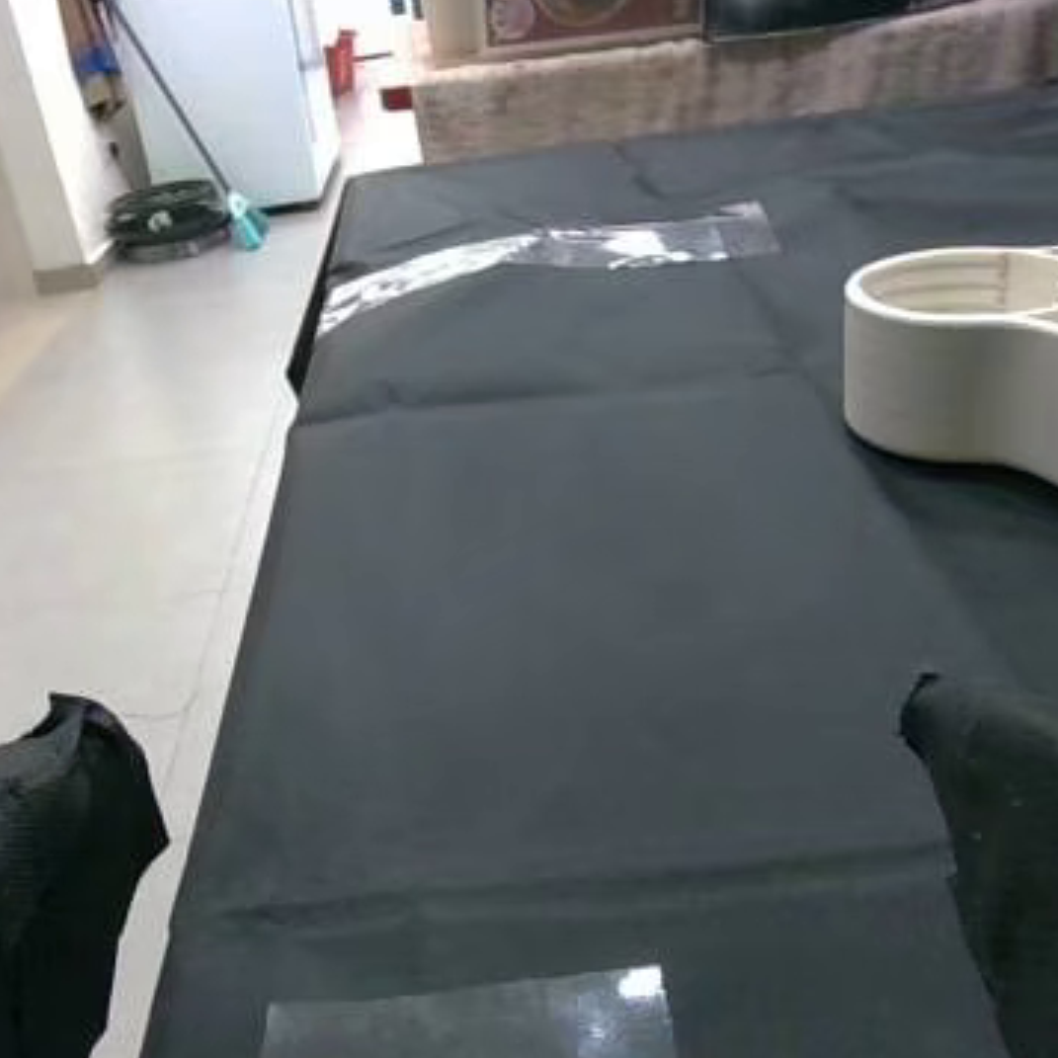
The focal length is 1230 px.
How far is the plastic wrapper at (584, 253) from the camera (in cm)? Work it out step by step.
Physical size: about 18.2 cm
Opposite edges: (328, 300), (768, 221)
Size in the image = sqrt((768 - 328)^2 + (300 - 221)^2) = 447 px
Distance from the camera = focal length * physical size / size in the image = 1230 * 18.2 / 447 = 50.1 cm
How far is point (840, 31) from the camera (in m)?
1.037
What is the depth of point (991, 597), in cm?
25.1
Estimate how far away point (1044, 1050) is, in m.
0.084
